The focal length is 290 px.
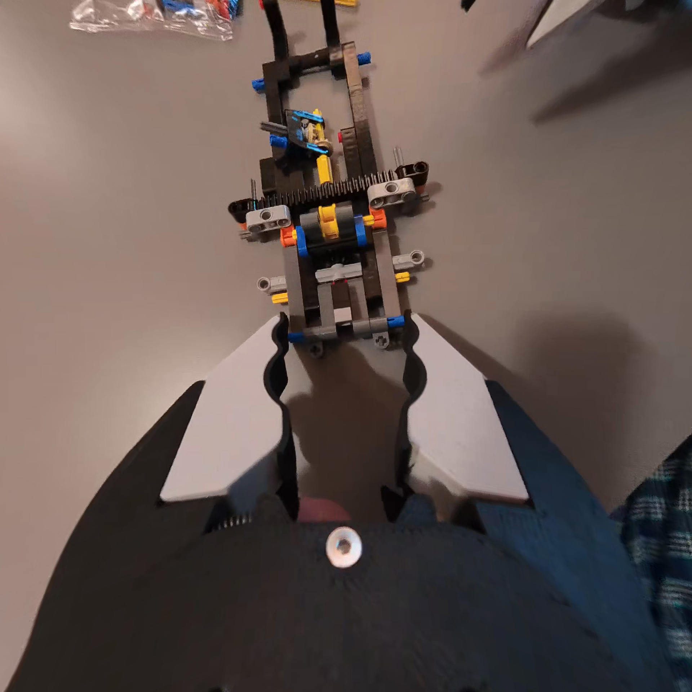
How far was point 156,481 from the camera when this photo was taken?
63 mm

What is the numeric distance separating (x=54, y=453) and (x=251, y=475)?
16.4 cm

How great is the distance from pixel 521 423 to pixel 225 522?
0.249 ft

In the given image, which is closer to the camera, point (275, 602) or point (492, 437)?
point (275, 602)

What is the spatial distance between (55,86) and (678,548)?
422mm

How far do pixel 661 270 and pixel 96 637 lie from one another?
0.235 metres

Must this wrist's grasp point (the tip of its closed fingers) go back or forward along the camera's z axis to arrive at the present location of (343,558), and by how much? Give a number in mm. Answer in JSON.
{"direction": "back", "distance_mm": 100}

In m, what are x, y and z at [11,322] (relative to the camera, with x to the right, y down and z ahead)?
(-0.193, -0.013, 0.167)

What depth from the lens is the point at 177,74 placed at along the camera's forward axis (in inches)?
7.28

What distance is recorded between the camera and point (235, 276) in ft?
0.533

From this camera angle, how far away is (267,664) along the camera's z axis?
3.8cm

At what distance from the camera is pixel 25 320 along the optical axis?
0.167 metres

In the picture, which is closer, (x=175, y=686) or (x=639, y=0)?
(x=175, y=686)

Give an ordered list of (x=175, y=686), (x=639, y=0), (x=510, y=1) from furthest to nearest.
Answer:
1. (x=510, y=1)
2. (x=639, y=0)
3. (x=175, y=686)

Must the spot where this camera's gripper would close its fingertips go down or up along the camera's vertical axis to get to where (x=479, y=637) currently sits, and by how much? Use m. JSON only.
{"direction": "down", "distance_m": 0.056}

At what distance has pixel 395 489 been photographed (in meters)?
0.141

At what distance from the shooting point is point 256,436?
0.073 metres

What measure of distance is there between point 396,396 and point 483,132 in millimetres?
157

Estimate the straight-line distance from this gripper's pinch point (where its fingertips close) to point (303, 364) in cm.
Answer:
3.4

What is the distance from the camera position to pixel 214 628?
0.134 ft

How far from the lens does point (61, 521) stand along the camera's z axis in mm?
149

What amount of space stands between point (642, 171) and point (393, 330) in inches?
6.24

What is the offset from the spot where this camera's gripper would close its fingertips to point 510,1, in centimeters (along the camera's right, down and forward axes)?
(10.0, -19.3, 2.4)

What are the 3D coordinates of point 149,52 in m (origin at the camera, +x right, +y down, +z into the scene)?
(-0.128, -0.191, 0.189)

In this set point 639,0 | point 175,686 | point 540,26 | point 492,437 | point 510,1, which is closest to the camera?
point 175,686

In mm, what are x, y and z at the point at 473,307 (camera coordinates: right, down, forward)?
(66, -20, 151)

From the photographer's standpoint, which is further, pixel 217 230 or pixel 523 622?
pixel 217 230
